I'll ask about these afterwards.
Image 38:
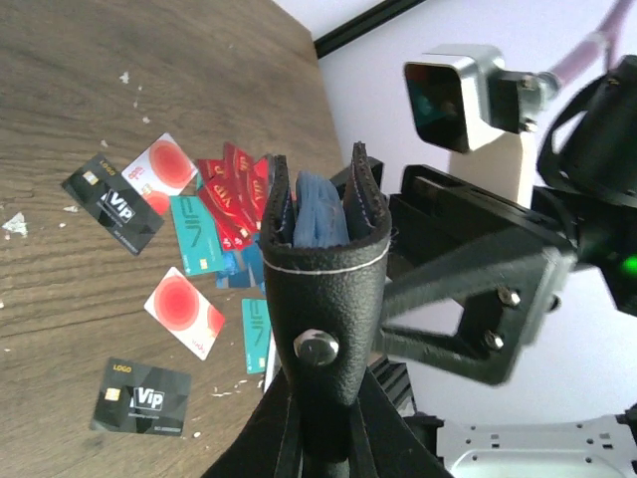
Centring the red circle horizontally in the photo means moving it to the right.
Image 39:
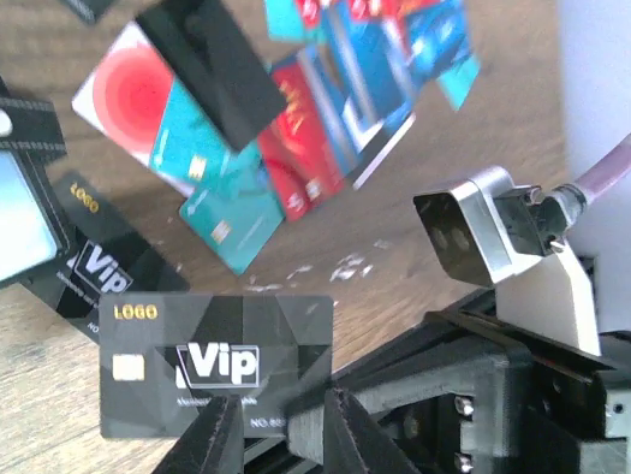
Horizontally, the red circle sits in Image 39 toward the left.
